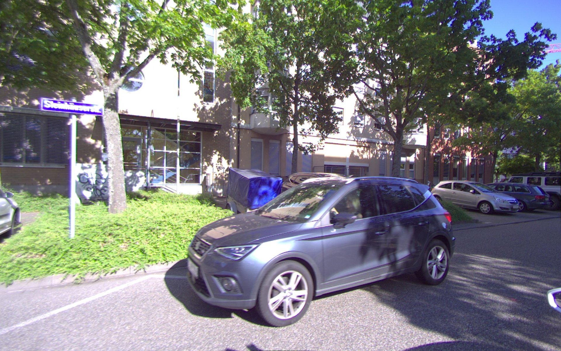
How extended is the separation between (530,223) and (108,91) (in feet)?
45.5

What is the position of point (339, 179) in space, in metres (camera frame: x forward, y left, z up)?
(4.70, -0.92, -0.02)

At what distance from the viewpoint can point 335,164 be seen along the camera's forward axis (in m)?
21.0

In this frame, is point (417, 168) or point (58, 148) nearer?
point (58, 148)

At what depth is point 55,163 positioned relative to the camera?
558 inches

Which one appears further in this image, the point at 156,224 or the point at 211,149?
the point at 211,149

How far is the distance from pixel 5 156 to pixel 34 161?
1.20m

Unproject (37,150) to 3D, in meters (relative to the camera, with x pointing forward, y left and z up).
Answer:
(13.61, 11.62, 1.22)

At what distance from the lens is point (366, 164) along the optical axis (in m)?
24.9

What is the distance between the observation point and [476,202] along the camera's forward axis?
1398 centimetres

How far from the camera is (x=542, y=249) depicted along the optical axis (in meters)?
6.36

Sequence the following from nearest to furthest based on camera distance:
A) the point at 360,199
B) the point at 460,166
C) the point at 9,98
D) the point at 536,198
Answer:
the point at 360,199
the point at 9,98
the point at 536,198
the point at 460,166

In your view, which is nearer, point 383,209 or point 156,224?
point 383,209

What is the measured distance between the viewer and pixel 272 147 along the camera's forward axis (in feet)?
66.3

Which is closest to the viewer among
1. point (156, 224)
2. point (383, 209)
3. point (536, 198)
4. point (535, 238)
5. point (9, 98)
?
point (383, 209)

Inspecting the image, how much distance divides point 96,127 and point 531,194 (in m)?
22.1

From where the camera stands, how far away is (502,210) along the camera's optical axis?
44.2ft

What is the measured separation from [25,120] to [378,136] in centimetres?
2392

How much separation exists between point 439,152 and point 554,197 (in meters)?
14.9

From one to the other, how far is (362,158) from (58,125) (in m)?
20.7

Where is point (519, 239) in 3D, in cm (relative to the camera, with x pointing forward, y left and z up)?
(736, -606, -152)

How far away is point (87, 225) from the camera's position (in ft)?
16.4

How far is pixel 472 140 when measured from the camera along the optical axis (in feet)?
98.4
